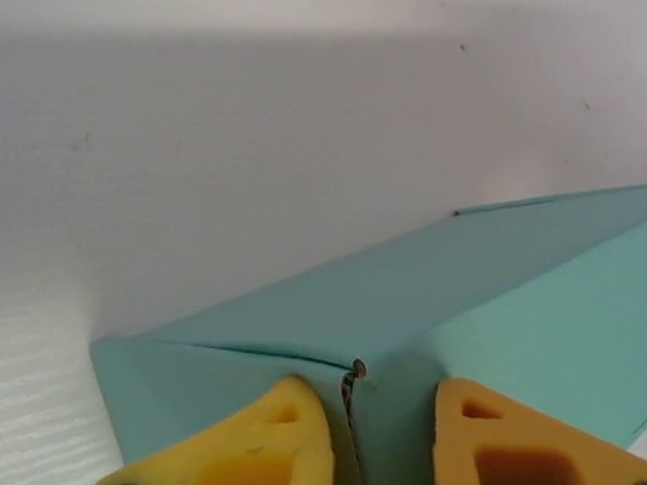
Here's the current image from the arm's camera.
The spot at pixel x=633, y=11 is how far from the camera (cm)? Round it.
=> 34 cm or so.
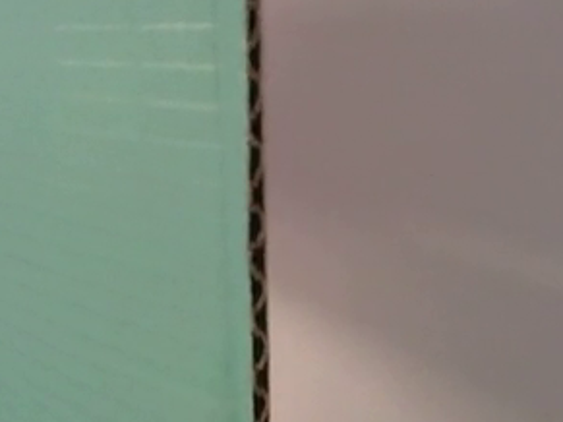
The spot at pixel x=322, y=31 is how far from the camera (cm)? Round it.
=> 48 cm or so.
